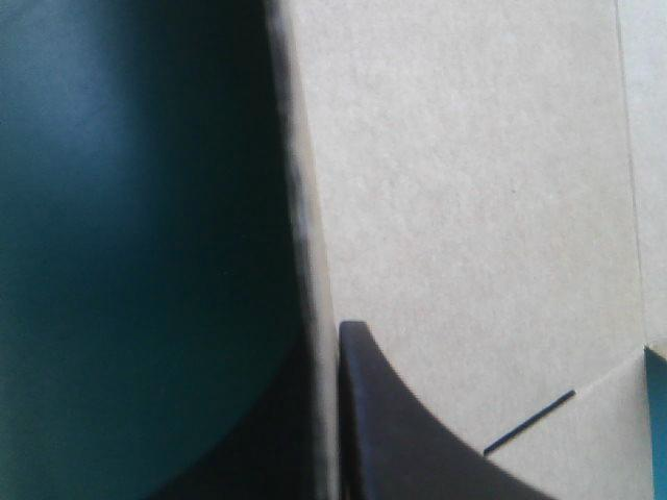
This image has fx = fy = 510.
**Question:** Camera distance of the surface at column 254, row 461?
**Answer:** 2.6in

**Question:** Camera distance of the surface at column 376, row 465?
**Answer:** 2.6in

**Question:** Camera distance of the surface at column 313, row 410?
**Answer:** 3.2in

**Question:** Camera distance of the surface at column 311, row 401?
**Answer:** 3.3in

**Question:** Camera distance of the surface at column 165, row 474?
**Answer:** 6.8in

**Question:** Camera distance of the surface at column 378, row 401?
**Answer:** 3.2in

